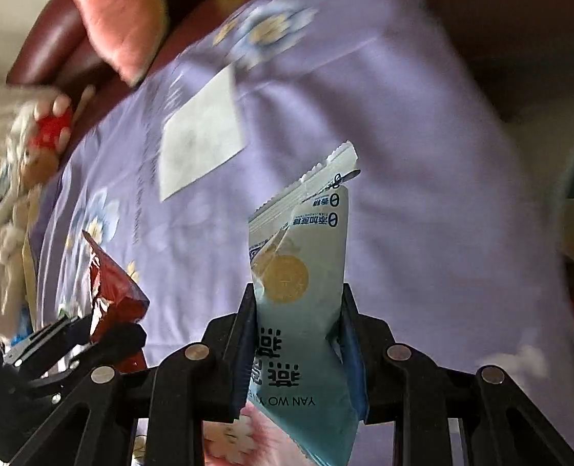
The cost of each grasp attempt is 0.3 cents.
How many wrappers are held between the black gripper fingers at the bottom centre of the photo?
One
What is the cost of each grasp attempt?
0.3 cents
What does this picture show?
A black robotic gripper holds a pale blue wrapper above a purple cloth with a floral pattern, with a red wrapper off to the left.
Find the distance between the light blue snack wrapper @ (x=303, y=295) and the camera. Measure in millimeters. Tell me briefly.
104 mm.
What's the range from the camera to the spot at pixel (x=178, y=94)? Measure in millimeters. Tell me briefly.
Depth: 419 mm.
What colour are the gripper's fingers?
Black
